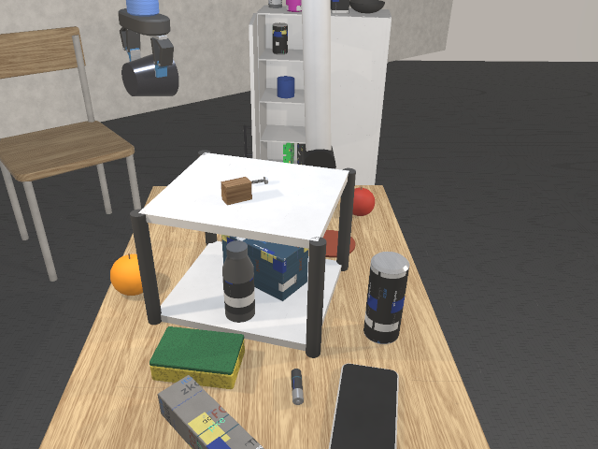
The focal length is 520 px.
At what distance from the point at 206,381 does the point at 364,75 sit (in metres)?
1.746

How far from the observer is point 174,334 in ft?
2.404

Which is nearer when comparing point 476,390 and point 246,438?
point 246,438

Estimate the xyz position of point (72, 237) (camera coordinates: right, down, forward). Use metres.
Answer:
(-1.009, 0.056, 2.332)

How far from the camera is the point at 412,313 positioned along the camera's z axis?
0.831 m

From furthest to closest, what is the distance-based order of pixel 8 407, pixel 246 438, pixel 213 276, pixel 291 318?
1. pixel 8 407
2. pixel 213 276
3. pixel 291 318
4. pixel 246 438

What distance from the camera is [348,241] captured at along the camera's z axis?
89.9 centimetres

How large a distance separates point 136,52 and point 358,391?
733mm

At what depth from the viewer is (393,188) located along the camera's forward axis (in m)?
2.806

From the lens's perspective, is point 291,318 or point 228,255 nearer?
point 228,255

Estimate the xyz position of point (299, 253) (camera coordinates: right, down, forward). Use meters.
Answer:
(0.001, 0.045, 0.823)

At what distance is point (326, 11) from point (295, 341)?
1.860 ft

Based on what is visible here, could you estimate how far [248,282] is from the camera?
757 mm

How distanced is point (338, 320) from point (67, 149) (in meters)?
1.596

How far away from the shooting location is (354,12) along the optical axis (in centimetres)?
215.5

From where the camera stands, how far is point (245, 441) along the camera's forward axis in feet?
1.907

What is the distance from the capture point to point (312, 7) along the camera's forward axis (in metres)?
0.906

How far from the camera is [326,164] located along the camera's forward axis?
104.5cm

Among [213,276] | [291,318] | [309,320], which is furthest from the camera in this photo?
[213,276]

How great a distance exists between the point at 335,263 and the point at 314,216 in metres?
0.233

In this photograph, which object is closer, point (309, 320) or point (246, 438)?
point (246, 438)

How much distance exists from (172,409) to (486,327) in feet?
4.914

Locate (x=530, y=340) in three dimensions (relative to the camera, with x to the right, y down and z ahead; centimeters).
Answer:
(80.0, 40.2, 181.1)
